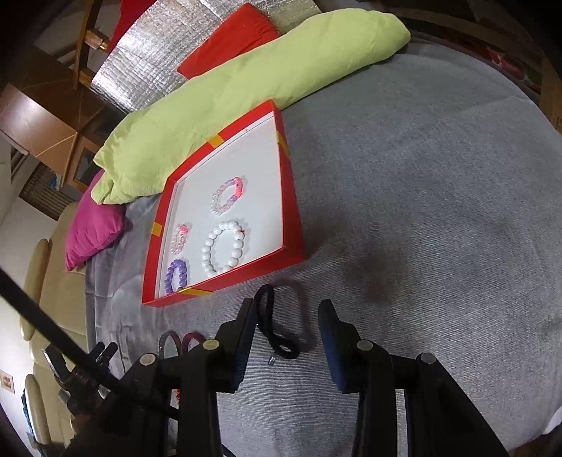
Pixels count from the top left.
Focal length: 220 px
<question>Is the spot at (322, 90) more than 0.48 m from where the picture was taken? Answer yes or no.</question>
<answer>no</answer>
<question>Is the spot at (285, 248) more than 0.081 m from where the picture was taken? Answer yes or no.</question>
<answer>yes</answer>
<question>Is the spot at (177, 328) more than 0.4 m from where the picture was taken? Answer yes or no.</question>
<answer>no</answer>
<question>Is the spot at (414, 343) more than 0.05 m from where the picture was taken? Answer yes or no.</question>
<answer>yes</answer>
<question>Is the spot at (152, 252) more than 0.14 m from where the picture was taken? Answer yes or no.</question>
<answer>yes</answer>
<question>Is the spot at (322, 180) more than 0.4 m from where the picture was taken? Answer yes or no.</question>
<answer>no</answer>
